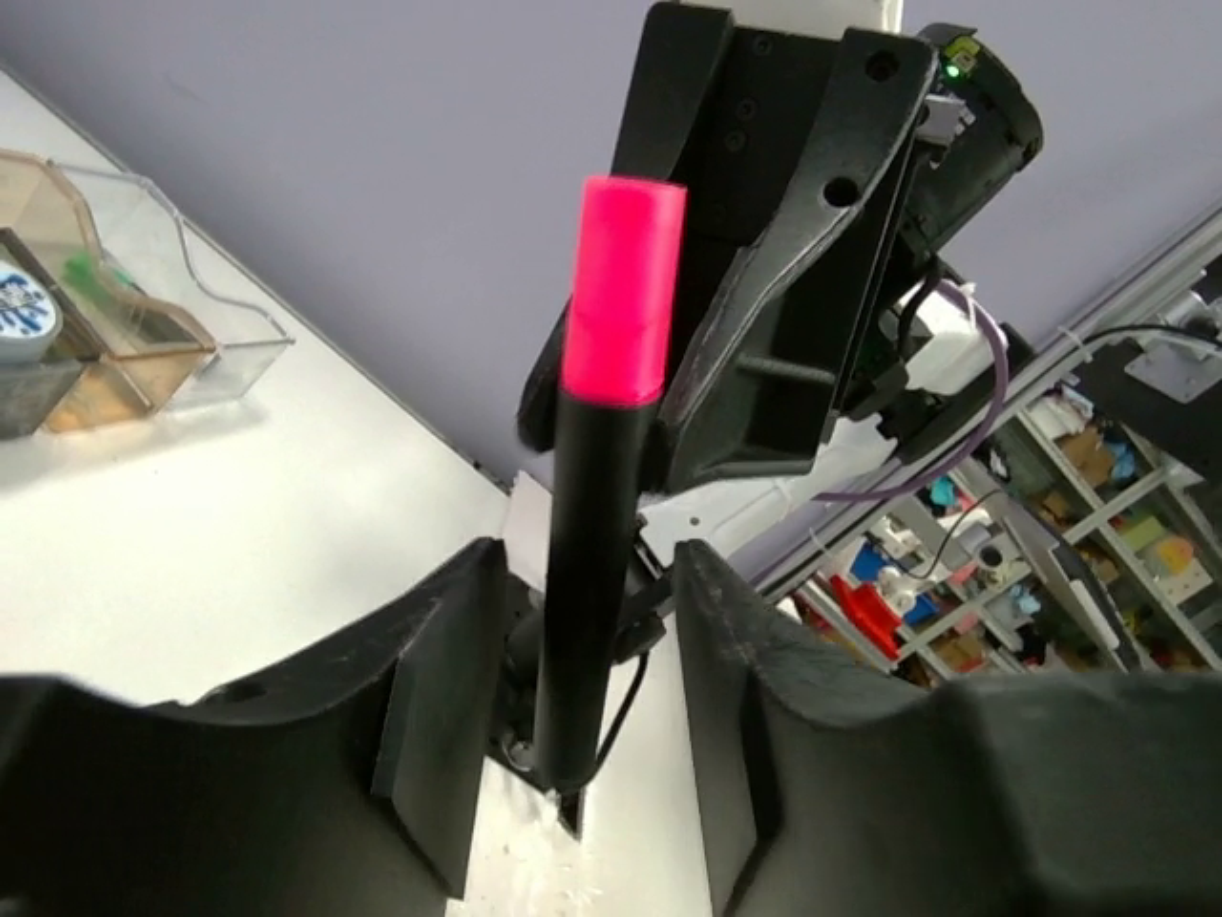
length (the pink cap) - 33 millimetres.
required jaw opening for the marker at (x=617, y=335) - 14 millimetres.
distance camera to the marker at (x=617, y=335) - 112 millimetres.
the pink cap grip opening - 15 millimetres.
